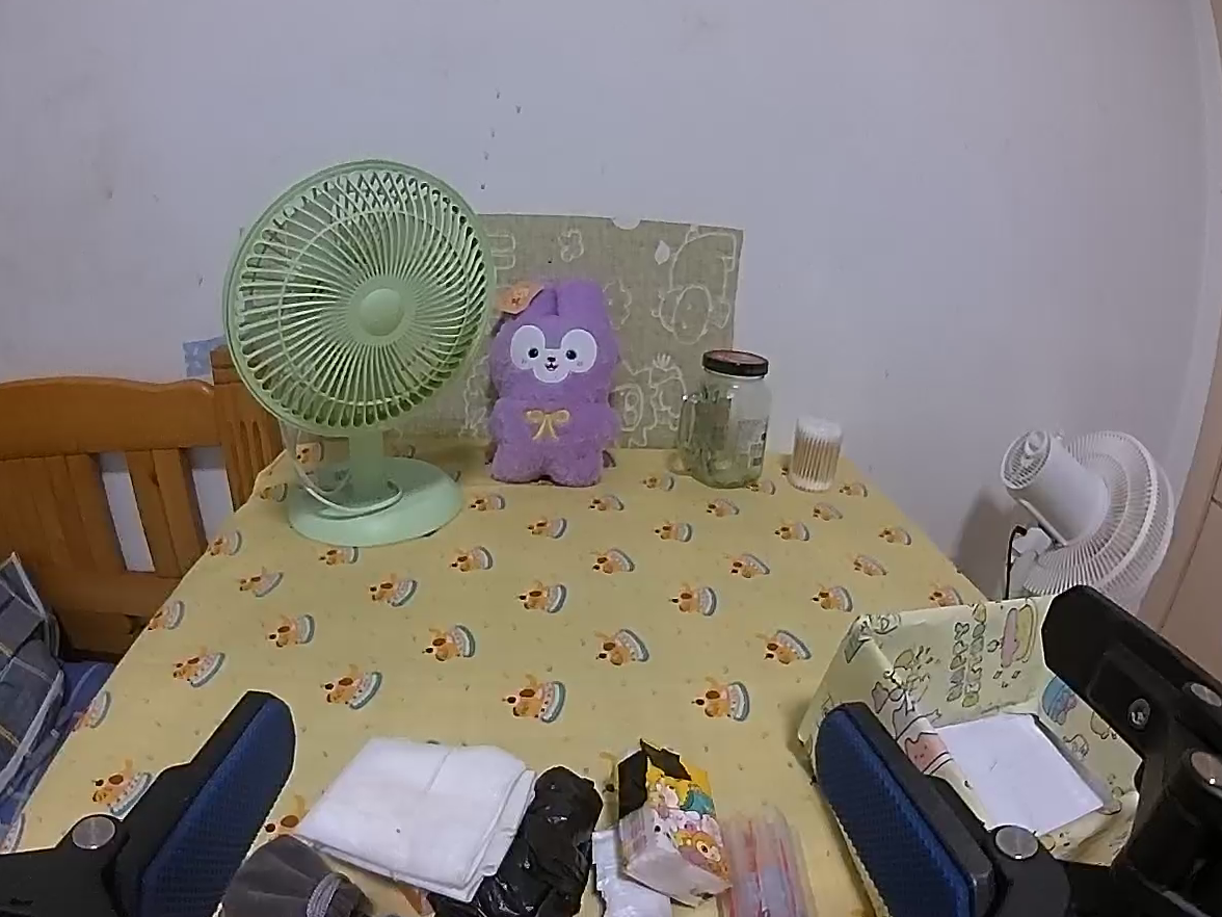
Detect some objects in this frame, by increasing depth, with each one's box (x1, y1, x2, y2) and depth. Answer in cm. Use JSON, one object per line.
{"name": "small colorful box", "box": [615, 741, 729, 906], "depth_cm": 23.7}
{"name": "white folded cloth", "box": [297, 738, 535, 900], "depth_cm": 23.9}
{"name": "green desk fan", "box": [224, 161, 494, 547], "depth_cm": 41.7}
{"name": "purple plush toy", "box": [489, 281, 619, 487], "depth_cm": 64.5}
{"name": "glass jar", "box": [678, 349, 771, 489], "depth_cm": 66.1}
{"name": "cotton swab container", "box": [788, 417, 843, 492], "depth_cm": 67.2}

